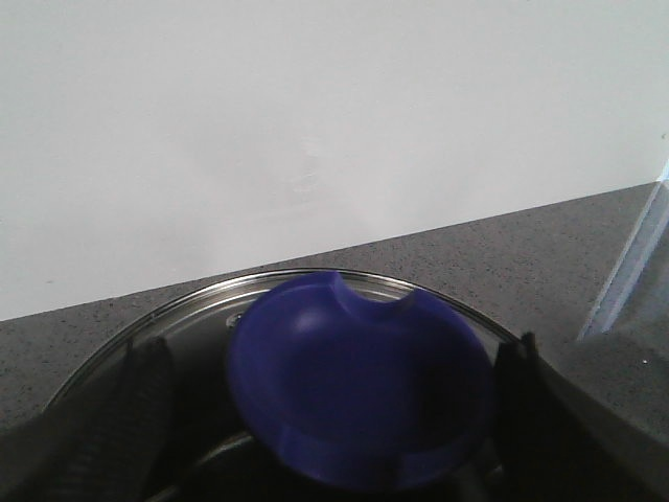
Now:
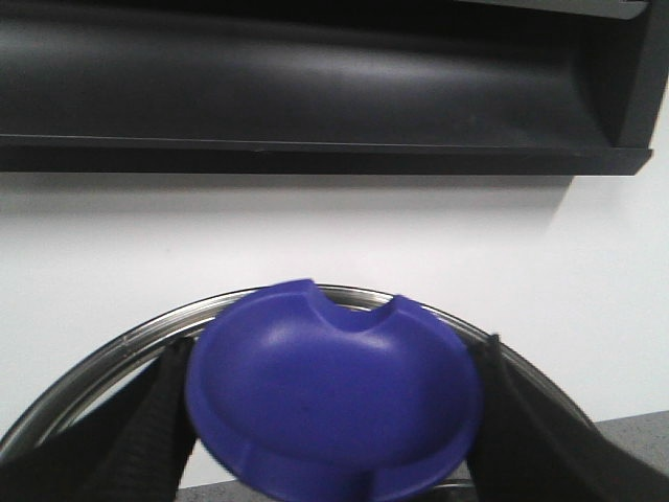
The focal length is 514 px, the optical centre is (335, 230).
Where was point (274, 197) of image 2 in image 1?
out of view
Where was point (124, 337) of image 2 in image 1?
moved
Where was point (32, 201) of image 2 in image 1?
out of view
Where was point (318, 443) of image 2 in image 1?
moved
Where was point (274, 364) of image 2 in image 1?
moved
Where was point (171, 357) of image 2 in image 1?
on the gripper
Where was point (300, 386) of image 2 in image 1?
moved
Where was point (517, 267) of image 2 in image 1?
[403, 18]
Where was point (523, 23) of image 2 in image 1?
out of view
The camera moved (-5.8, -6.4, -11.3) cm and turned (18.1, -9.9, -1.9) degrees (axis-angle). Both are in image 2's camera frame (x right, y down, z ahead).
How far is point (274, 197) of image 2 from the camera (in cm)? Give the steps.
In image 1: out of view, so can't triangulate
Depth ≈ 41.0 cm
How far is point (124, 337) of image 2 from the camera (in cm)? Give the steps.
In image 1: it moved, so can't triangulate
Depth ≈ 15.9 cm
